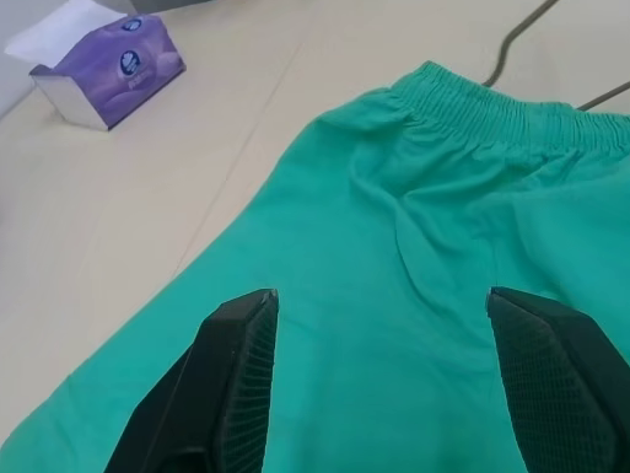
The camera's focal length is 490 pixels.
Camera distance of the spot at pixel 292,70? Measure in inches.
18.6

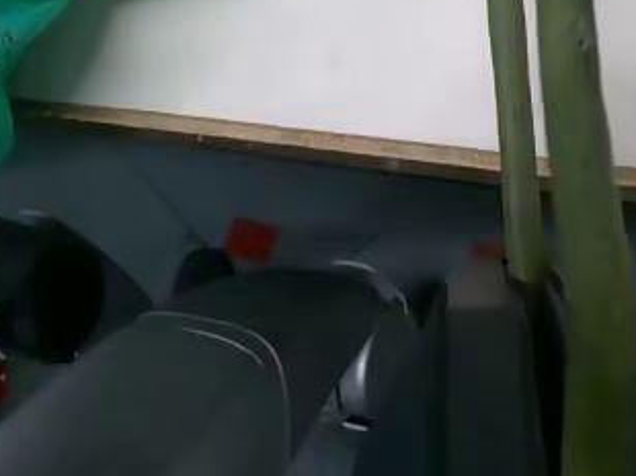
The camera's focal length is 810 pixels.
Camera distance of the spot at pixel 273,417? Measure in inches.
13.6

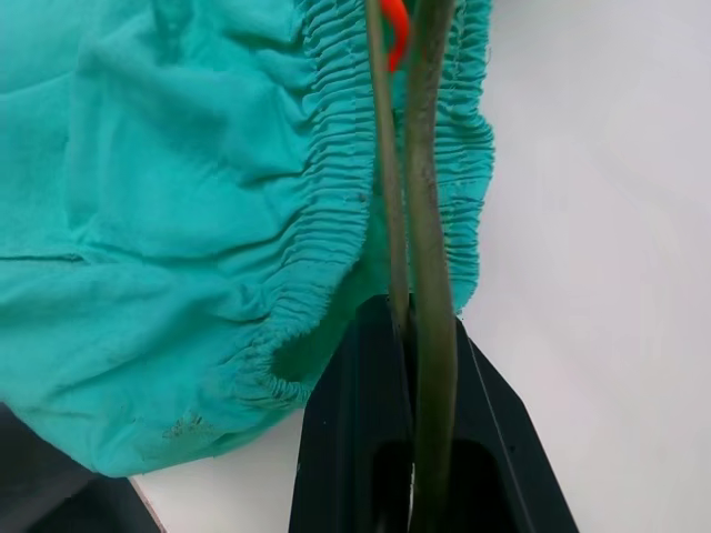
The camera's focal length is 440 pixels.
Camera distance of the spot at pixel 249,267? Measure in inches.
4.3

